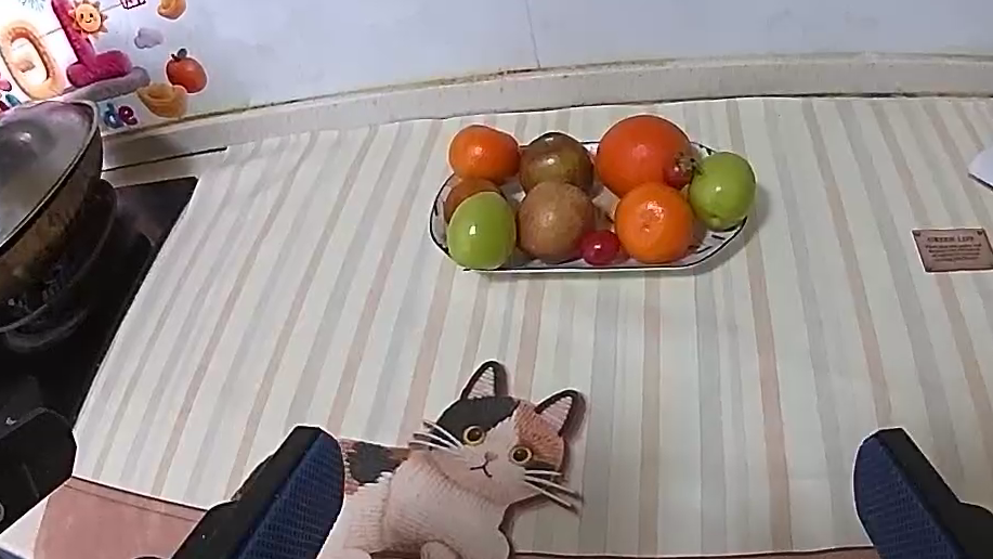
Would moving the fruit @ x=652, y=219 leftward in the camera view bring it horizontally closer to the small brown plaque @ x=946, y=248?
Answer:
no
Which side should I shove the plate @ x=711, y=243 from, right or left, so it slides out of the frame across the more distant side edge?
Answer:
right
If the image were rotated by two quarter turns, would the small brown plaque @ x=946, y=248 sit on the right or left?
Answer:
left
